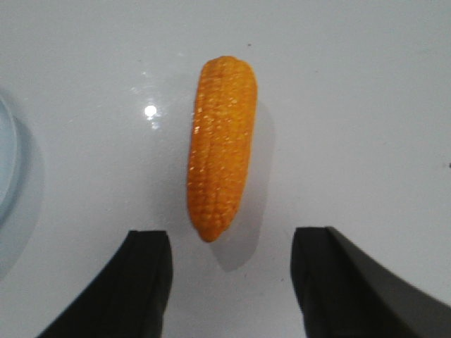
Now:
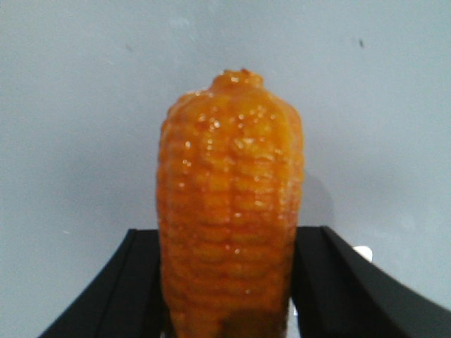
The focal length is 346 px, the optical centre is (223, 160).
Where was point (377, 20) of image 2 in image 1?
[250, 34]
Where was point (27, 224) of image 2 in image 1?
[77, 151]
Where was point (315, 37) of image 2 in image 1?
[224, 44]
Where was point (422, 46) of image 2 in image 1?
[272, 41]
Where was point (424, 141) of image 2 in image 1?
[282, 79]
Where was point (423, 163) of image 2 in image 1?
[284, 88]
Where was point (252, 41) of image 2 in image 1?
[196, 49]
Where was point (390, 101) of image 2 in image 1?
[263, 64]
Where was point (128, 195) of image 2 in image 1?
[136, 127]
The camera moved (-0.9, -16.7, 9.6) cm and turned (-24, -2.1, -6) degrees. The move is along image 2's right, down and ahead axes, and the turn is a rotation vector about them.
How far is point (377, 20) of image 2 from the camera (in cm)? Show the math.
In image 1: (250, 34)
Lens distortion: small
Without the rotation = (250, 34) rotated by (24, 2.1, 6) degrees = (300, -169)
Disparity in y = -169 - 20 = -189 px
Pixels from centre = -169 - 160 = -329 px
Depth = (focal length × move down - pixels from centre × move ahead) / disparity = (346 × (-16.7) - (-329) × 9.6) / (-189) = (-5778.2 - (-3158.4)) / (-189) = -2619.8 / (-189) = 13.9 cm
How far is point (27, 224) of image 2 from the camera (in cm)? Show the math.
In image 1: (77, 151)
Lens distortion: small
Without the rotation = (77, 151) rotated by (24, 2.1, 6) degrees = (86, -20)
Disparity in y = -20 - 224 = -244 px
Pixels from centre = -20 - 160 = -180 px
Depth = (focal length × move down - pixels from centre × move ahead) / disparity = (346 × (-16.7) - (-180) × 9.6) / (-244) = (-5778.2 - (-1728)) / (-244) = -4050.2 / (-244) = 16.6 cm
